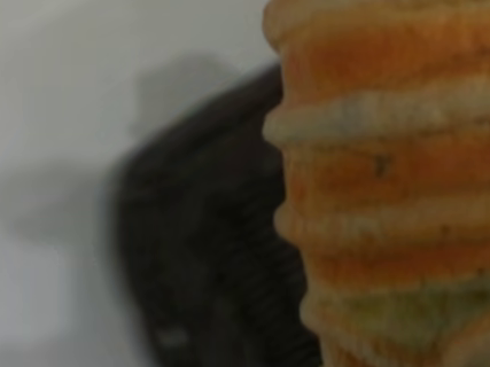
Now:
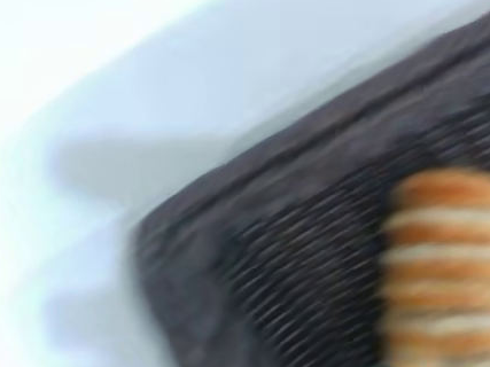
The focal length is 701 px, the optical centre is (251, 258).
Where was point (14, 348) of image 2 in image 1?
out of view
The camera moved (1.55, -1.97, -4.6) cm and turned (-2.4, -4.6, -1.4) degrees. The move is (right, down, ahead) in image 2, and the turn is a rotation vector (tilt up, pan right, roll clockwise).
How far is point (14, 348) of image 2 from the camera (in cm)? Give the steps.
Same point in image 1: out of view, so can't triangulate
Depth by eye ≈ 34.7 cm
